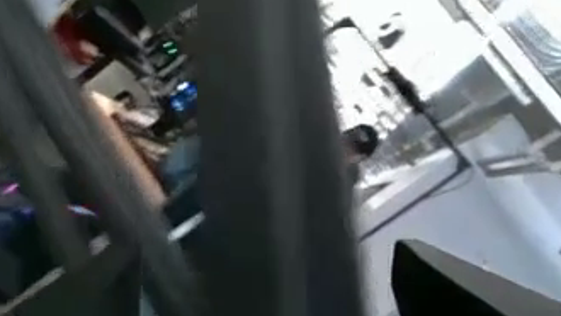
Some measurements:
d(point (126, 41), point (121, 2)) (m): 0.15
d(point (374, 11), point (407, 259)) (m): 3.63
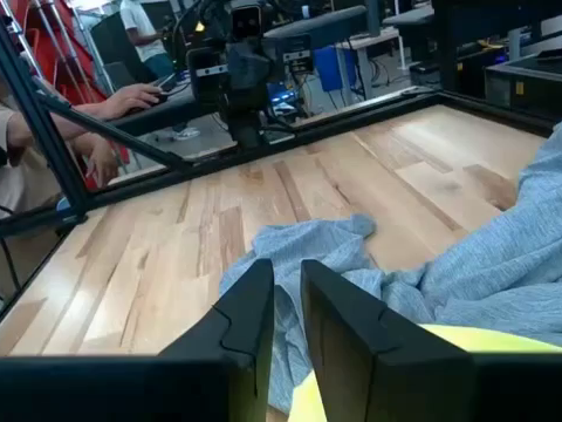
d(point (350, 254), point (45, 267)) (m): 0.48
d(point (487, 278), point (285, 72)) (m): 0.41
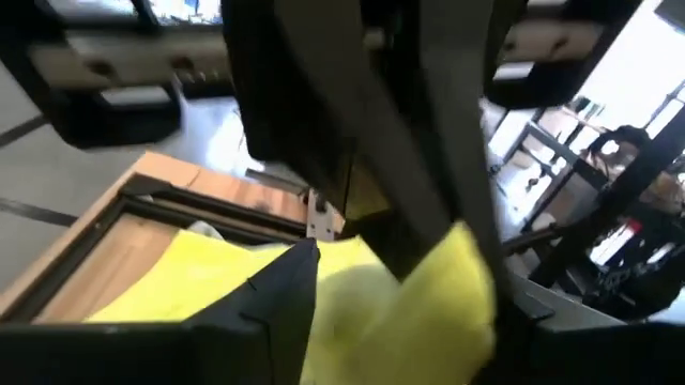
d(point (639, 111), point (239, 168)) (m): 3.05
d(point (613, 20), point (508, 353)) (m): 0.12
